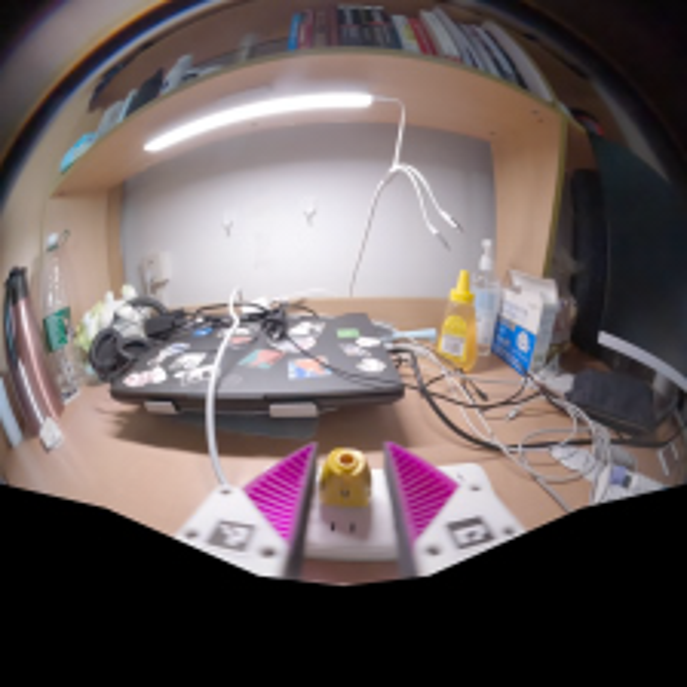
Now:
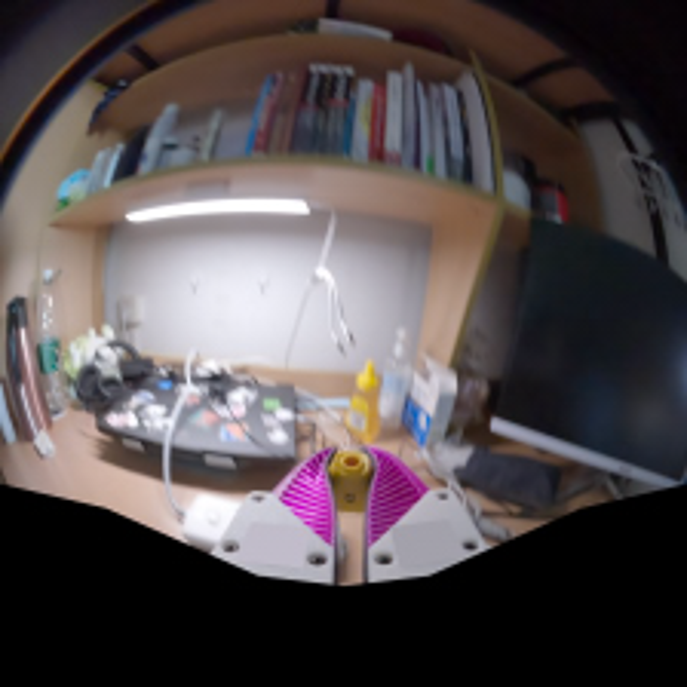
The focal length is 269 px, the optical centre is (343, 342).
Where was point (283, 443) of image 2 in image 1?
[381, 371]
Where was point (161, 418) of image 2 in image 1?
[199, 366]
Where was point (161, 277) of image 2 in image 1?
[188, 226]
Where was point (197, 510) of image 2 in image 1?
hidden
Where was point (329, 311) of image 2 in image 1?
[389, 236]
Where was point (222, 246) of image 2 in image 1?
[257, 180]
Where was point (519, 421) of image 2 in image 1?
[623, 333]
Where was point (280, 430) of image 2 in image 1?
[371, 359]
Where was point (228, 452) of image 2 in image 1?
[304, 393]
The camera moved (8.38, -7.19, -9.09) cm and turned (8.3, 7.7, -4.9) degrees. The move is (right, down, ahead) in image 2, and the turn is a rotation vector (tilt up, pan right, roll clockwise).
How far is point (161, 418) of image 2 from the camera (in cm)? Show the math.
Match in image 1: (199, 366)
Lens distortion: too large to triangulate
Depth by eye ≈ 34.8 cm
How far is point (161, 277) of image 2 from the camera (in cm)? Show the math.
Match in image 1: (188, 226)
Lens distortion: too large to triangulate
Depth by eye ≈ 66.1 cm
